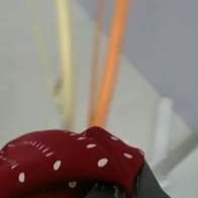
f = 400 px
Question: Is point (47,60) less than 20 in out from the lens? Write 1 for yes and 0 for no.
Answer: 0

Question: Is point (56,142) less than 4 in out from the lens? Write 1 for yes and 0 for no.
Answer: 0

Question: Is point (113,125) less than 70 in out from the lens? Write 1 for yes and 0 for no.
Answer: 1

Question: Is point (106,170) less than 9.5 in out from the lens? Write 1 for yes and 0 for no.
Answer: 1

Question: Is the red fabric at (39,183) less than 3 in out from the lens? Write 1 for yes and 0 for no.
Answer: 0

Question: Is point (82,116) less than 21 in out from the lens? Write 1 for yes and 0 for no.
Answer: 0

